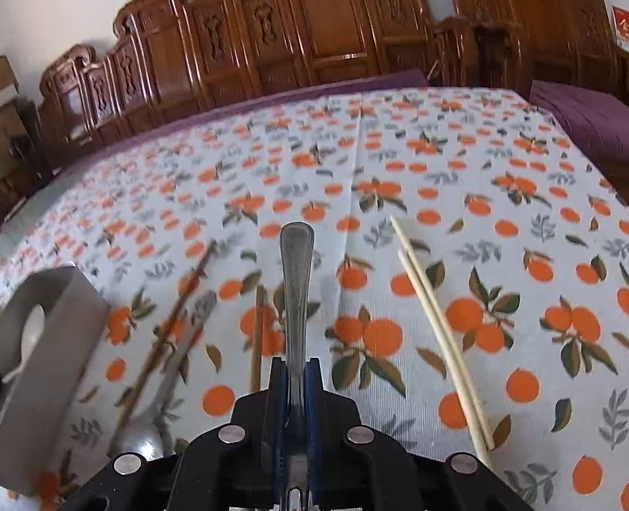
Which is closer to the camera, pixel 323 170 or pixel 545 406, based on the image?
pixel 545 406

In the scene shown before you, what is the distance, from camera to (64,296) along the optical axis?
214 millimetres

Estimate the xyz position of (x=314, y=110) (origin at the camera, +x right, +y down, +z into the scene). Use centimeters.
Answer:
(0.2, -25.3, 54.7)

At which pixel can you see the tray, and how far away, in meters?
(46, 349), 0.187 meters

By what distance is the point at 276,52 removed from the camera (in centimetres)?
110.6

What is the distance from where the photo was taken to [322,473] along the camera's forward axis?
0.217ft

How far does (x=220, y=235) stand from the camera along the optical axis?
0.315 meters

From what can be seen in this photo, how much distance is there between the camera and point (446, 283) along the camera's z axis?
214 millimetres

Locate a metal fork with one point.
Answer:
[296,279]

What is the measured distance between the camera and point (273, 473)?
0.066 m

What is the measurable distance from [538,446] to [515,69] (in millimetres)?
732

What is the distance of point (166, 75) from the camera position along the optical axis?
1218 mm

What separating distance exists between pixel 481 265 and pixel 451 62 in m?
0.727

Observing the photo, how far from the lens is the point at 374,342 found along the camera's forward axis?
19.3cm

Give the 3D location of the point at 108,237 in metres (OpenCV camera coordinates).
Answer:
(-0.272, -0.029, 0.384)

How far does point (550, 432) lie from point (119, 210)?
54.6 cm

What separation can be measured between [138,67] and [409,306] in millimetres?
1612

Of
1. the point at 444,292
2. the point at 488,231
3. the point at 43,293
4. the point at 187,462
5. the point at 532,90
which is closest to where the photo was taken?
the point at 187,462

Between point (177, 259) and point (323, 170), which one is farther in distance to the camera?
point (323, 170)
